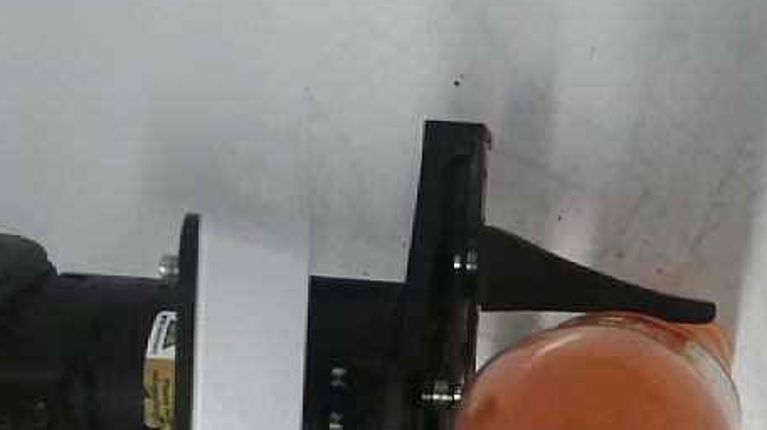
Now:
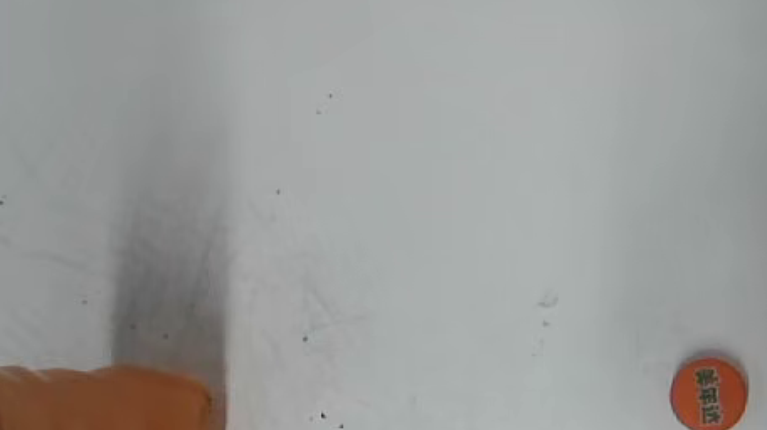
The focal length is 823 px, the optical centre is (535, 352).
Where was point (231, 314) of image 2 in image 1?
[747, 257]
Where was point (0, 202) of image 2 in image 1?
[454, 82]
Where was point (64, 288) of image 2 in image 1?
[534, 197]
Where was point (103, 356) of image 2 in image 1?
hidden
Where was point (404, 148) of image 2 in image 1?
out of view
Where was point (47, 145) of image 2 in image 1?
[527, 19]
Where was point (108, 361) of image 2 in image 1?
hidden
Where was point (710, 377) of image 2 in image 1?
out of view
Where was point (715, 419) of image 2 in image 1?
out of view
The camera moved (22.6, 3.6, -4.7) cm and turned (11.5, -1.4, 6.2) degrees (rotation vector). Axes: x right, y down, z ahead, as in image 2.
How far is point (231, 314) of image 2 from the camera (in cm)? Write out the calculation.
In image 1: (747, 257)
Lens distortion: small
Corrected for the turn = (747, 257) rotated by (-11.5, 1.4, -6.2) degrees = (765, 399)
Parallax in x = 765 - 231 = 534 px
Pixels from centre = 765 - 535 = 230 px
Depth = (focal length * move right - pixels from centre * move ahead) / parallax = (823 * 22.6 - 230 * (-4.7)) / 534 = (18599.8 - (-1081)) / 534 = 19680.8 / 534 = 36.9 cm
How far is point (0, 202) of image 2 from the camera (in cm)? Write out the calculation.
In image 1: (454, 82)
Lens distortion: small
Corrected for the turn = (454, 82) rotated by (-11.5, 1.4, -6.2) degrees = (459, 265)
Parallax in x = 459 - 0 = 459 px
Pixels from centre = 459 - 535 = -76 px
Depth = (focal length * move right - pixels from centre * move ahead) / parallax = (823 * 22.6 - (-76) * (-4.7)) / 459 = (18599.8 - 357.2) / 459 = 18242.6 / 459 = 39.7 cm
